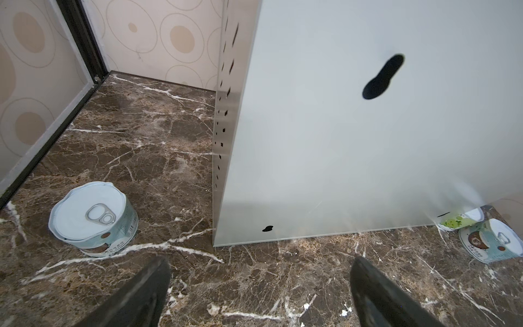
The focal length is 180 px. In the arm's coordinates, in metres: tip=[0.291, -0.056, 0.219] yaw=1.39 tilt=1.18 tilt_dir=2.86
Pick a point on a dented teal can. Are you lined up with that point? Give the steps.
Dented teal can: pixel (90, 217)
Going straight down, the gripper lands at: (220, 306)
Offset right in the picture ≈ -0.171 m
Offset up in the picture ≈ 0.074 m
Picture right, in the arm's axes = (cos(yaw), sin(yaw)) = (cos(1.39), sin(1.39)) = (0.180, 0.984)
Picture up, in the arm's axes = (-sin(yaw), cos(yaw)) = (-0.984, 0.180)
Move = offset right × picture right + offset up × picture up = -0.171 × (0.180, 0.984) + 0.074 × (-0.984, 0.180) = (-0.104, -0.155) m
New position = tip + move = (0.291, -0.056) + (-0.104, -0.155) = (0.187, -0.211) m
Length of the move = √((-0.104)² + (-0.155)²) = 0.187 m
Lined up (within 0.02 m)? 0.187 ≥ 0.02, so no
